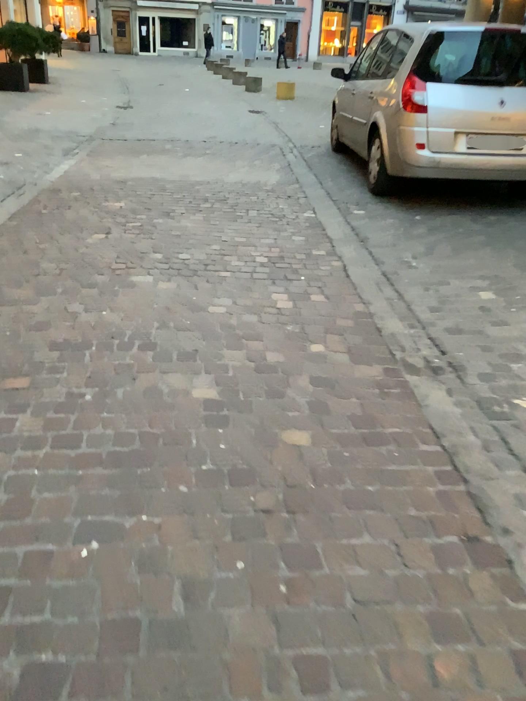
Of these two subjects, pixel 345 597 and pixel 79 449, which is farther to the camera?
pixel 79 449

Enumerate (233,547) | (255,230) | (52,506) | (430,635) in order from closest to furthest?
(430,635) → (233,547) → (52,506) → (255,230)

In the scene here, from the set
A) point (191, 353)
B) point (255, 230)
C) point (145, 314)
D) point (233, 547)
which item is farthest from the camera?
point (255, 230)

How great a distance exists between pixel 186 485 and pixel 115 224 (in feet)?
10.3

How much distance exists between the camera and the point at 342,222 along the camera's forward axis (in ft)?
15.9

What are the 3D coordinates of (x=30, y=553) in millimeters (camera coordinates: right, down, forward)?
(-642, 583, 1617)

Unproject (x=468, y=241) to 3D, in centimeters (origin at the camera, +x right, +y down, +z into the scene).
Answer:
(158, -78, 448)

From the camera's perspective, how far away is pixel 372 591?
1.54m

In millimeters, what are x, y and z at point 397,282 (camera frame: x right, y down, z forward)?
(853, -383, 3678)

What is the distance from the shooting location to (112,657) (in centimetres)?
135

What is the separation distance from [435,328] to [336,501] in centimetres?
151

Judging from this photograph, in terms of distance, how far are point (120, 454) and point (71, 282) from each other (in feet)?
5.80

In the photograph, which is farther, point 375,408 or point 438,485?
point 375,408

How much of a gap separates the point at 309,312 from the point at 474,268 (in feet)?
4.67

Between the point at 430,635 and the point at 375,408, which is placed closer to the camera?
the point at 430,635

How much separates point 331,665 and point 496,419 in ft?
4.36

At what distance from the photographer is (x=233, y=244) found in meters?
4.22

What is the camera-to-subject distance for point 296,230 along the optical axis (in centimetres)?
459

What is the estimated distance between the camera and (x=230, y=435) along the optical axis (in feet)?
7.07

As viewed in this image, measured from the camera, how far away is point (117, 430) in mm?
2158

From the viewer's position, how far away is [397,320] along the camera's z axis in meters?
3.15

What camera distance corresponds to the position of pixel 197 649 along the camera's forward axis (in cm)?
137

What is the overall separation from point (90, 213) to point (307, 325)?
2643 millimetres
